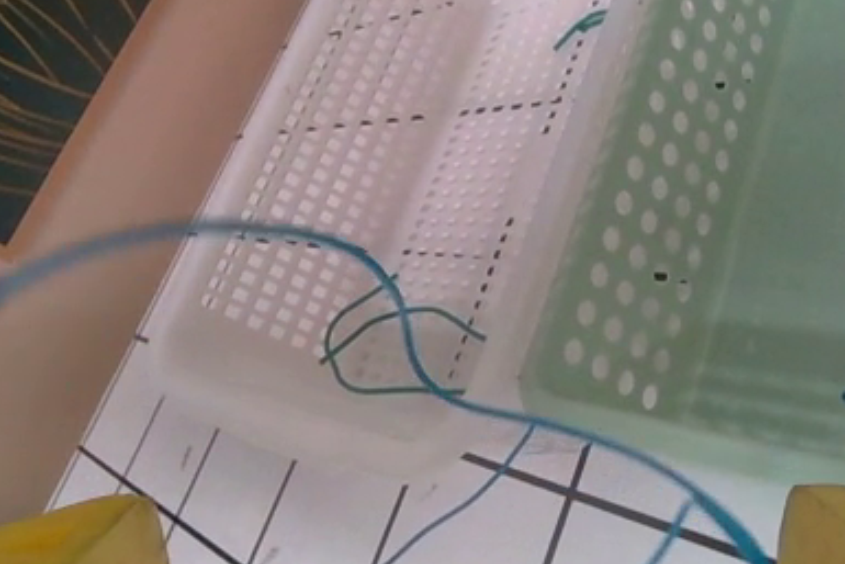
Distance from the claw tips to the teal basket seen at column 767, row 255 is estimated at 0.283 metres.
